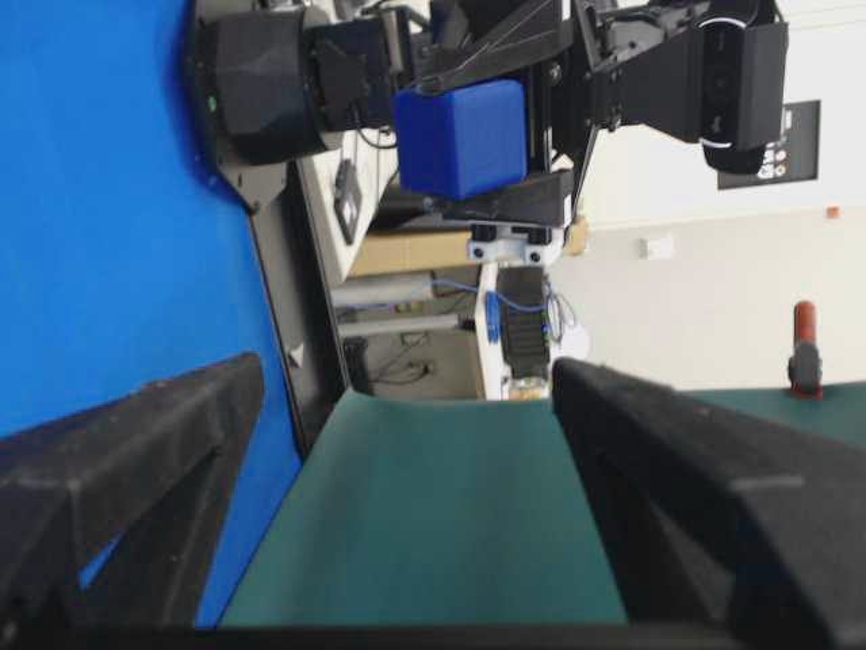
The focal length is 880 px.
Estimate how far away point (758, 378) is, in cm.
296.2
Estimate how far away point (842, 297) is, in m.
2.865
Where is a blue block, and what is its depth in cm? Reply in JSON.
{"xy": [462, 138], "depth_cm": 33.7}
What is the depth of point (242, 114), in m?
0.706
